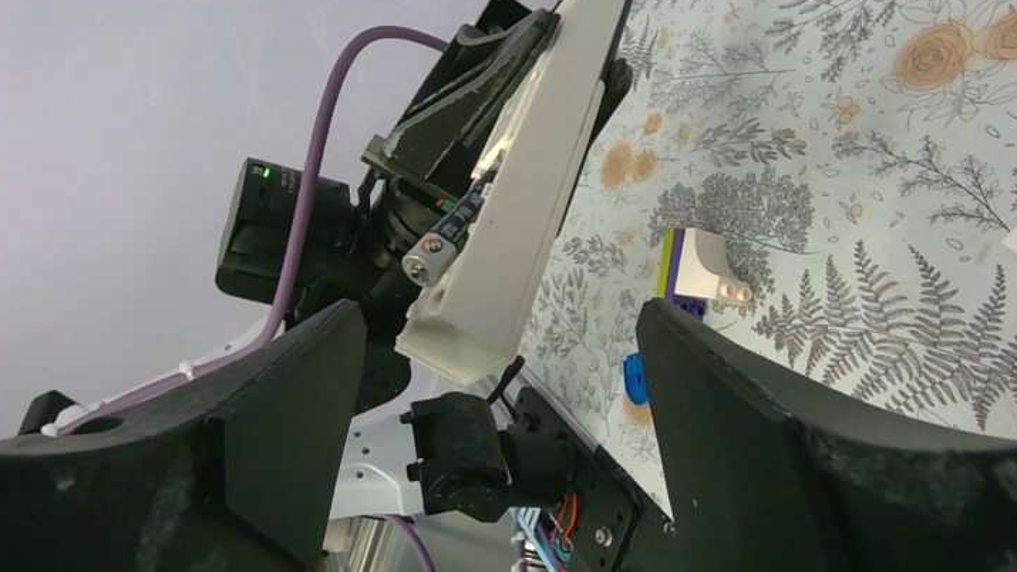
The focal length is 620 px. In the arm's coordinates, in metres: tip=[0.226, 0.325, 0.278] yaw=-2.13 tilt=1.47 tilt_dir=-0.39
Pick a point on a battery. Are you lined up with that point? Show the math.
Battery: pixel (437, 248)
Where the gripper would land if lowered straight down: (500, 313)
Error right in the image ~ -0.001 m
Error up in the image ~ 0.013 m
Image right, in the arm's axes = (cos(yaw), sin(yaw)) = (cos(-2.13), sin(-2.13)) = (-0.531, -0.848)
Image up, in the arm's axes = (-sin(yaw), cos(yaw)) = (0.848, -0.531)
Move = error right * image right + error up * image up = -0.001 * (-0.531, -0.848) + 0.013 * (0.848, -0.531) = (0.012, -0.006) m
Target = tip + move = (0.226, 0.325) + (0.012, -0.006) = (0.238, 0.319) m
Distance to move = sqrt(0.012**2 + (-0.006)**2) = 0.013 m
Lined up (within 0.02 m)? 0.013 < 0.02, so yes
